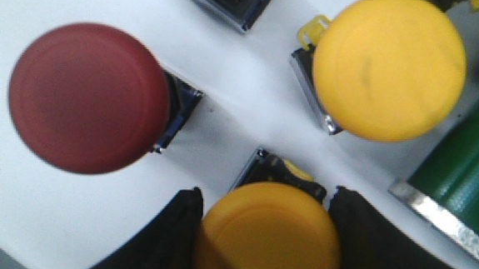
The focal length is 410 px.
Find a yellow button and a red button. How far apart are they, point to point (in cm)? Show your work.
Yellow button: pixel (389, 62), depth ≈ 10.3 cm
Red button: pixel (89, 105), depth ≈ 10.1 cm
Offset across the image ≈ 7.5 cm
Depth offset = 10.3 - 10.1 = 0.2 cm
Total distance = √(offset across the image² + depth offset²) = √(7.5² + 0.2²) = 7.5 cm
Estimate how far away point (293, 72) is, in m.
0.178
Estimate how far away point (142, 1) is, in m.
0.174
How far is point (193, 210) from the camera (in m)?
0.098
